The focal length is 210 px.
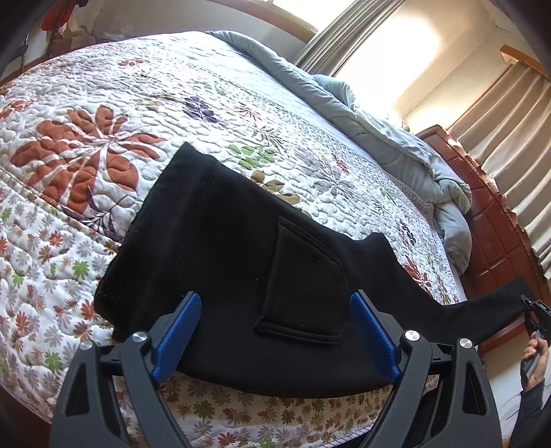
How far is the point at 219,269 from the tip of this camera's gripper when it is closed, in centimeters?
4.0

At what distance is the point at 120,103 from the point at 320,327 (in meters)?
0.364

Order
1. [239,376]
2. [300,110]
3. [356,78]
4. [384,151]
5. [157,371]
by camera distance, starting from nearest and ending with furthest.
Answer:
[157,371] < [239,376] < [300,110] < [384,151] < [356,78]

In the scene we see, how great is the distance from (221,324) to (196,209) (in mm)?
79

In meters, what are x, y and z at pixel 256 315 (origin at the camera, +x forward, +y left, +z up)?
(0.140, 0.013, -0.056)

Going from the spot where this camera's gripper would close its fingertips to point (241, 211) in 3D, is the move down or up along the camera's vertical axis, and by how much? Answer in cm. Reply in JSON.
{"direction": "up", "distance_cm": 5.3}

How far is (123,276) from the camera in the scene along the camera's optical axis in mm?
90

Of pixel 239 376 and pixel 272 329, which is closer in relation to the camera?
pixel 239 376

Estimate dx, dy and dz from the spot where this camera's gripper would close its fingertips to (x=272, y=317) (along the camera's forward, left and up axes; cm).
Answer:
(1.3, 0.2, -2.5)

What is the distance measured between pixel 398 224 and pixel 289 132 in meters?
0.391

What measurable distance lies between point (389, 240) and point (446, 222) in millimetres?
713

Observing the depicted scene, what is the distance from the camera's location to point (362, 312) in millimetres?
96

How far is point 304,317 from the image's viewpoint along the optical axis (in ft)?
0.529

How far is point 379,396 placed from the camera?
18.1cm

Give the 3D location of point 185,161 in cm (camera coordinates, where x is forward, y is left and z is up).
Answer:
(14.4, 6.9, 5.6)

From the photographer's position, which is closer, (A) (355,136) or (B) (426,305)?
(B) (426,305)

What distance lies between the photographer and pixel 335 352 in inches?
6.52

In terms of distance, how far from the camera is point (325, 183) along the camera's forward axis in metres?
0.384

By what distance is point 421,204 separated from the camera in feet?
2.764

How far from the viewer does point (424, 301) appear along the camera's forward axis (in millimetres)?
335

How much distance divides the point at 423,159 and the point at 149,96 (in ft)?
3.598

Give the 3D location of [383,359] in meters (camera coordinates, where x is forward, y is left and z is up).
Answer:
(0.068, -0.045, -0.052)

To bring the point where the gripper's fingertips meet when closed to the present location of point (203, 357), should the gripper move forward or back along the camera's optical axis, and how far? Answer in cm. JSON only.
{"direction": "back", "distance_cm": 2.8}

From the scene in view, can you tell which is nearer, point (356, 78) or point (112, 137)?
point (112, 137)

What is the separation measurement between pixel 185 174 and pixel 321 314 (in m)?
0.160

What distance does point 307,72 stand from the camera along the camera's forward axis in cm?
146.5

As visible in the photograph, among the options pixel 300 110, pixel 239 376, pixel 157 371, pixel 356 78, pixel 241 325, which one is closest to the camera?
pixel 157 371
